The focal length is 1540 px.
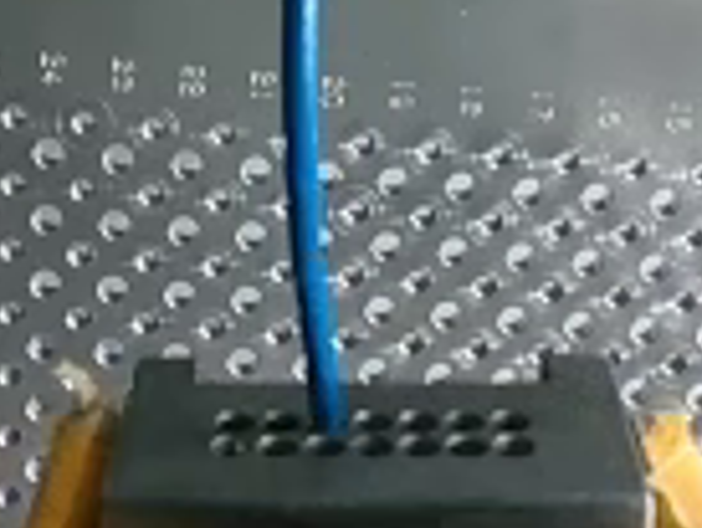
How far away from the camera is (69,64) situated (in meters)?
0.437

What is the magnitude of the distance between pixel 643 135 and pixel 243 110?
0.378 feet

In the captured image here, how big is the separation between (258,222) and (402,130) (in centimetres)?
5.0

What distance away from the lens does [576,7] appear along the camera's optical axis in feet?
1.419

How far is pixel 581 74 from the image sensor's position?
17.26 inches

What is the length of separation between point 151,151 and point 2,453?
4.22 inches

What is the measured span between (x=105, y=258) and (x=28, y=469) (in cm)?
7.4

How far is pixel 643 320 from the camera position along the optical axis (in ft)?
1.519

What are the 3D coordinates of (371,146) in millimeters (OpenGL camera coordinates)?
(6, 34, -447)

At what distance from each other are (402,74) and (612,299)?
0.307ft

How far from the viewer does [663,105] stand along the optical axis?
1.448 feet

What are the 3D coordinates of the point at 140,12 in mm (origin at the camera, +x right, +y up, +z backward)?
(-59, 71, -432)

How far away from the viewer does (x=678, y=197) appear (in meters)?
0.451

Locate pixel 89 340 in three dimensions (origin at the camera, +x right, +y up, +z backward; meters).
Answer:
(-0.078, -0.023, -0.462)

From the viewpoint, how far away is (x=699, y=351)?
465 millimetres

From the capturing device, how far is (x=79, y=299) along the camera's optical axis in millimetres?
458

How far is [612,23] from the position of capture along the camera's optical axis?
17.08 inches

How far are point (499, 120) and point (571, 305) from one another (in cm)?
6.1
